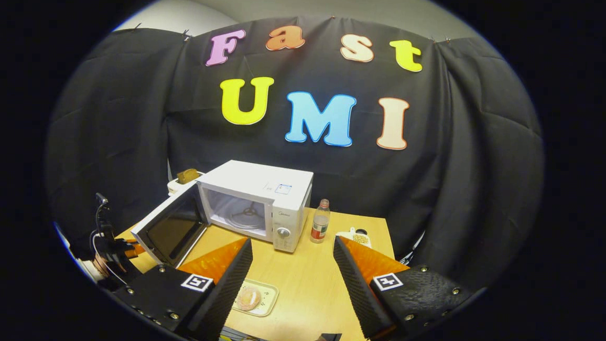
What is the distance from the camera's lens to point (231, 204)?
726mm

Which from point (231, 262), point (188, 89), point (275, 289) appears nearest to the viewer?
point (231, 262)

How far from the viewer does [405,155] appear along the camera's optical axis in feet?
2.387

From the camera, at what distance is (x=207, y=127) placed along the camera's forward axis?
87.2 cm

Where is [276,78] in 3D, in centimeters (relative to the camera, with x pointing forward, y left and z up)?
(75.2, 13.5, 55.0)

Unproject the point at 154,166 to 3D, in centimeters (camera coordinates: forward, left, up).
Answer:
(80.2, 99.6, 3.2)

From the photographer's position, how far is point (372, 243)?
0.593 metres

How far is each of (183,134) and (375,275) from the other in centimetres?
121.6

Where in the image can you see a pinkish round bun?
(248, 297)

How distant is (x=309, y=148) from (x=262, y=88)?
44.2 centimetres

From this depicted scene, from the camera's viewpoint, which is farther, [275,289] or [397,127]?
[397,127]

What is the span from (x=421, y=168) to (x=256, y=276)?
905mm

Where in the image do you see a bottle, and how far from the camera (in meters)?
(320,222), 0.572 meters

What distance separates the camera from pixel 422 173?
27.67 inches

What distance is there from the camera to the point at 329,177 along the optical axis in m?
0.844

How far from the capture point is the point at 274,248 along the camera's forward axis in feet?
1.782

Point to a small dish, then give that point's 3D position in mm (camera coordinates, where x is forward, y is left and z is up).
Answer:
[357,236], at (625, -232, -310)

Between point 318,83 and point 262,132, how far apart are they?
412 millimetres

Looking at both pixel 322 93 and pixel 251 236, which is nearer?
pixel 251 236

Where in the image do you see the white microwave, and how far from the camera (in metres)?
[266, 188], 0.544 metres

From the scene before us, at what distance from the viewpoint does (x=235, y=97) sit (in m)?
0.797
